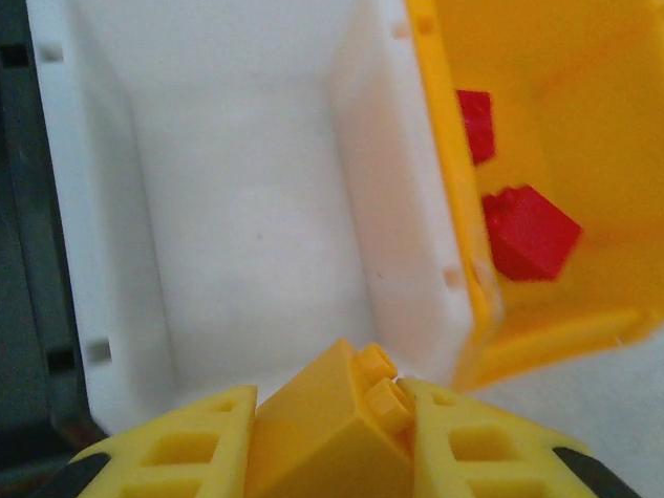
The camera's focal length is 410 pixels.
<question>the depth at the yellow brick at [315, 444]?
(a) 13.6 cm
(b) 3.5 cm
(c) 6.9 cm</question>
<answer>(c)</answer>
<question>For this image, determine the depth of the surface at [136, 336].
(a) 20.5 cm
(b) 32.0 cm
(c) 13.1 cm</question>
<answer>(c)</answer>
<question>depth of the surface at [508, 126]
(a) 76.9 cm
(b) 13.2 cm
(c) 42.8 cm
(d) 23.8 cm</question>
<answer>(d)</answer>
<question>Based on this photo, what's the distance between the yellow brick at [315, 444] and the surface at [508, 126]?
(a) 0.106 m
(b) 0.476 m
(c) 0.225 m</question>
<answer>(c)</answer>
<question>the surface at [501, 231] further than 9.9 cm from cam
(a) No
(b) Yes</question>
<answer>(b)</answer>
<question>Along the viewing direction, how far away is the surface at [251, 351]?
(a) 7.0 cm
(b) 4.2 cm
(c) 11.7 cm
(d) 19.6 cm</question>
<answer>(d)</answer>
